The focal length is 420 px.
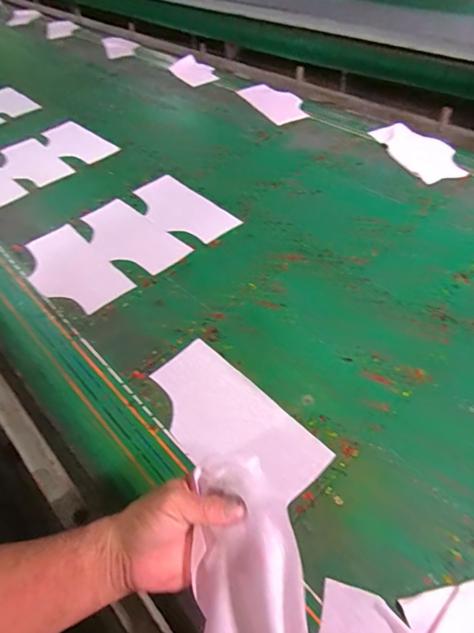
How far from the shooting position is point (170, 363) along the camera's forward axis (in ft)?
2.432

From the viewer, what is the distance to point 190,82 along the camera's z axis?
174.1cm

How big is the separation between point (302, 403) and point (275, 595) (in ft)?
1.169

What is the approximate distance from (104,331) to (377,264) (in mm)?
574

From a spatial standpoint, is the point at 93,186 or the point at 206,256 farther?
the point at 93,186

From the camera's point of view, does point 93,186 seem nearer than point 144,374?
No

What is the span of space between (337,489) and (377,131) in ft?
3.610

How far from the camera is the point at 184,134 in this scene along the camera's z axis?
4.856 ft

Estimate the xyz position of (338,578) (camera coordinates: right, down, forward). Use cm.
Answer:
(12.4, 32.0, 50.9)

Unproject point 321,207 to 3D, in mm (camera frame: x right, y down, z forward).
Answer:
(207, -265, 1013)

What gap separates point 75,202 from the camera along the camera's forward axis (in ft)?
4.145

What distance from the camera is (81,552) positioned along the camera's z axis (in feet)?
1.202

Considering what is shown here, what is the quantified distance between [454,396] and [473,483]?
136mm

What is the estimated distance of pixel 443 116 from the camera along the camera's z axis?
4.020 feet

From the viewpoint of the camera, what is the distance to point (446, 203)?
1.004m

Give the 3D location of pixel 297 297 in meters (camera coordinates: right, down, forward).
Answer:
(0.120, -0.039, 0.830)

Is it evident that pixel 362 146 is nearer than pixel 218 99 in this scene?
Yes

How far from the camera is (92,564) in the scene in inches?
14.24

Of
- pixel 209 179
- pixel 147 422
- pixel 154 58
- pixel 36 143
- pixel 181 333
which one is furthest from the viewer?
pixel 154 58

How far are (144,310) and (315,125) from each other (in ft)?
2.855

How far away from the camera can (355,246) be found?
0.921m

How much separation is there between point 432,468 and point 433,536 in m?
0.092

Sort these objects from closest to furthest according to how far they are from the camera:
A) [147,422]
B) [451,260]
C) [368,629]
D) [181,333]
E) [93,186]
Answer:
[368,629] → [147,422] → [181,333] → [451,260] → [93,186]
